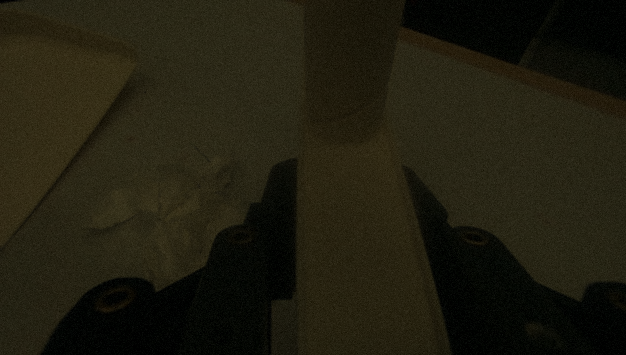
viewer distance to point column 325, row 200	8 centimetres
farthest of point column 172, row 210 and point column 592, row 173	point column 592, row 173
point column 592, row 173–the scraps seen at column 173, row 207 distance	29 centimetres
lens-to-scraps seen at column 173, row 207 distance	17 centimetres
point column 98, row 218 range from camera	17 centimetres
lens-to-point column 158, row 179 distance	19 centimetres
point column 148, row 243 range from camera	15 centimetres
